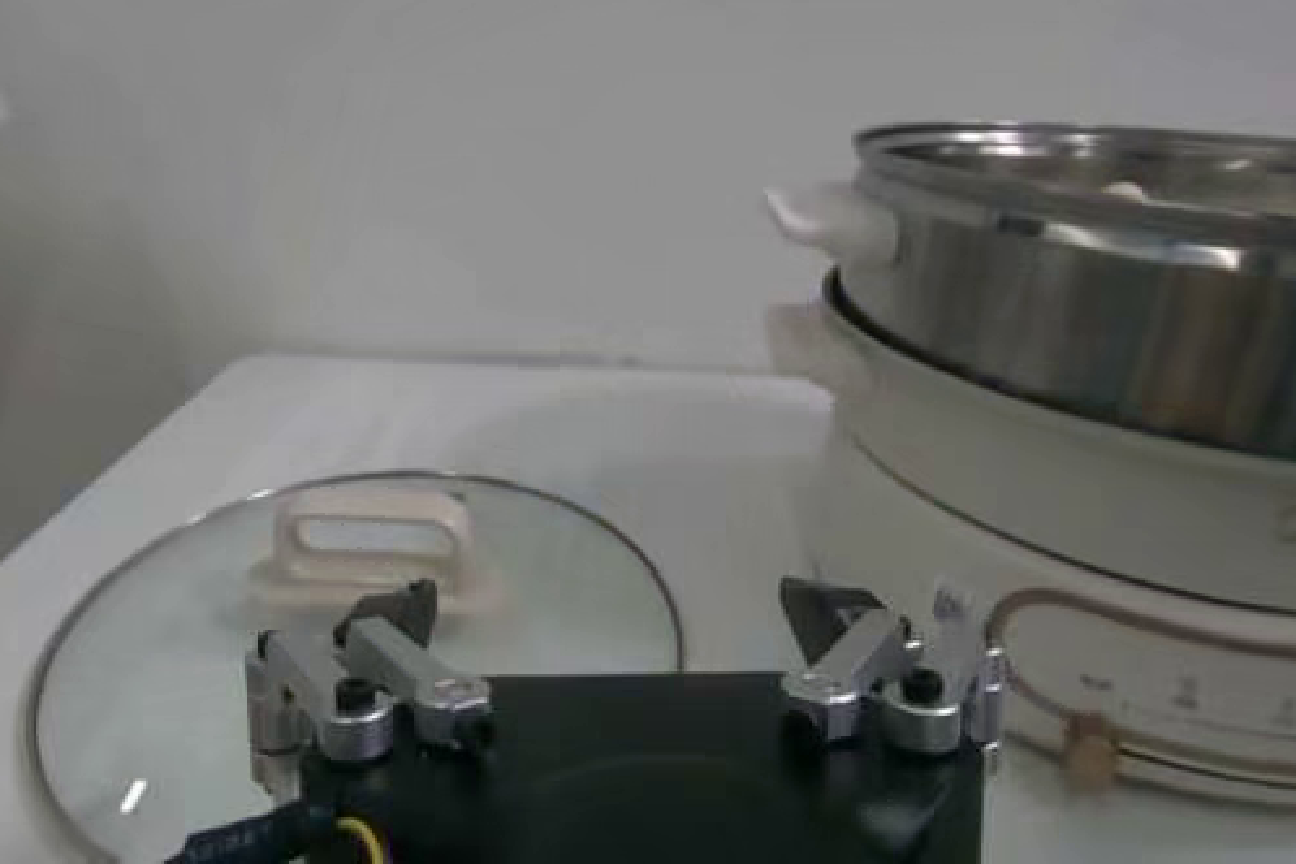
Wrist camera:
> How wide is the handle near (828, 217) from the gripper's point of view, in inches?
1.8 inches
> How far back from the lens is the lid near (555, 605), in inches?
16.6 inches
> Compute the norm of the vector from the handle near (828, 217) to the lid near (555, 605). I need it in inches.
8.6 inches
